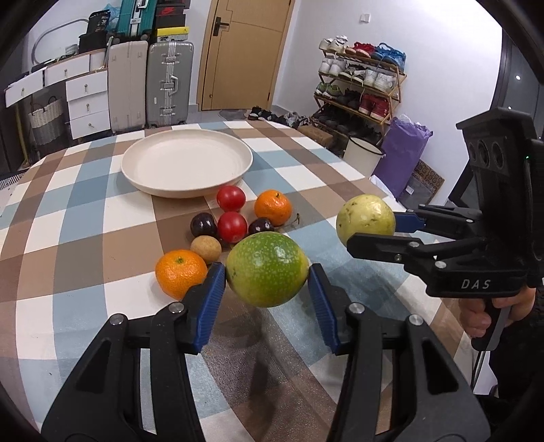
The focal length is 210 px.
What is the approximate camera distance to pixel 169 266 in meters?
0.136

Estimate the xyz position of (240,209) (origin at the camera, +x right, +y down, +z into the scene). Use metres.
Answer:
(-0.029, -0.003, 0.236)

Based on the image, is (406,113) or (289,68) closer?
(406,113)

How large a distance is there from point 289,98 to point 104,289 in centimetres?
247.5

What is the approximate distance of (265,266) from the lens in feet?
0.357

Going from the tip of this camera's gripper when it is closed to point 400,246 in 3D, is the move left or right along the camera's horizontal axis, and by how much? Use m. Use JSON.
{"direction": "right", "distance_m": 0.087}

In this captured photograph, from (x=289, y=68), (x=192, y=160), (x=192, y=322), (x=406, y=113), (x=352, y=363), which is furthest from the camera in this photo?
(x=289, y=68)

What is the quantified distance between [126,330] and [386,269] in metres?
0.253

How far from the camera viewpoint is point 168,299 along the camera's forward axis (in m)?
0.148

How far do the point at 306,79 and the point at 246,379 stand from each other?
2.345 meters

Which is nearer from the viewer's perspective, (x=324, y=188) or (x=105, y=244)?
(x=105, y=244)

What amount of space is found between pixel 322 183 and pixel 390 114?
50.63 inches

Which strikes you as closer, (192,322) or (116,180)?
(192,322)

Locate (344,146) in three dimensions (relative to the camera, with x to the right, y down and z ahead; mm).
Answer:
(598, -508, 1467)

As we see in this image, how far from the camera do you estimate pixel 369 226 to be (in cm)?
13.8

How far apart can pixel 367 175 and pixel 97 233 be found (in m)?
1.349

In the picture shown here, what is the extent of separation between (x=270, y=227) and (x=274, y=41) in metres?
2.480

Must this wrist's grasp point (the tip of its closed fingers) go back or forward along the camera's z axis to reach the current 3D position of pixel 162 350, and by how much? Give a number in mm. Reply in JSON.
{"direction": "back", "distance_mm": 79}

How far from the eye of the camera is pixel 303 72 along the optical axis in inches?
72.66

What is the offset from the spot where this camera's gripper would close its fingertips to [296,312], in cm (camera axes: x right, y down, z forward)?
(2.6, 5.0, 3.1)

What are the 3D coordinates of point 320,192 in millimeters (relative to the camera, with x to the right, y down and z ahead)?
(83, -32, 314)

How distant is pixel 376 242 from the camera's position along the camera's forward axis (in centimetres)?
12.5

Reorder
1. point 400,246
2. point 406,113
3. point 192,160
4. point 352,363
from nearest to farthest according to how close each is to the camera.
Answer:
point 352,363 → point 400,246 → point 192,160 → point 406,113

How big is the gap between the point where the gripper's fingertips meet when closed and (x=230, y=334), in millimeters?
64

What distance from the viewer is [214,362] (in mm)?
118

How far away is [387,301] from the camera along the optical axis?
181 mm

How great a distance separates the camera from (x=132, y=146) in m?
0.275
